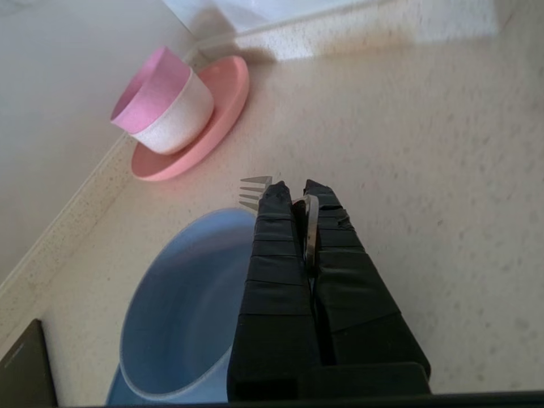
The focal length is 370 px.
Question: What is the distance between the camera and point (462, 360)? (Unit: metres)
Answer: 0.170 m

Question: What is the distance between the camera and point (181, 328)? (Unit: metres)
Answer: 0.247 m

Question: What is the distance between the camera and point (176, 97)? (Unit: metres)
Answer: 0.399 m

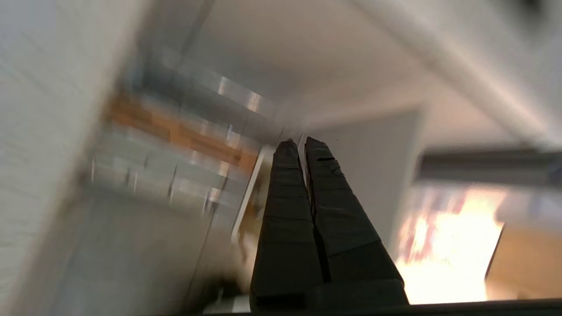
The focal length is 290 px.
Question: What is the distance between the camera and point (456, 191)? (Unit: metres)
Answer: 0.765 m

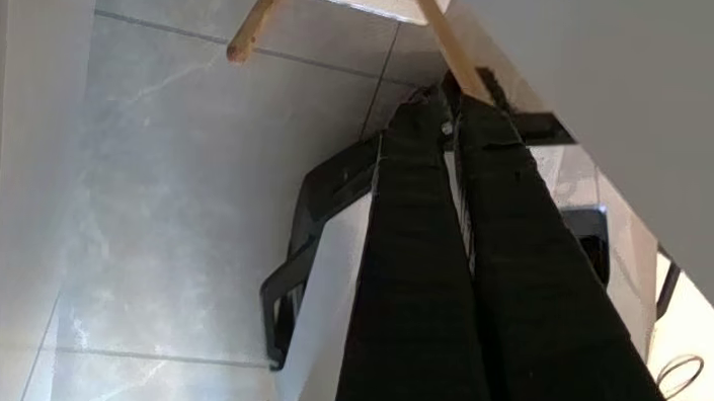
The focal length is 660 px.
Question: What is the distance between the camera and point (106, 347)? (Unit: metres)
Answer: 1.134 m

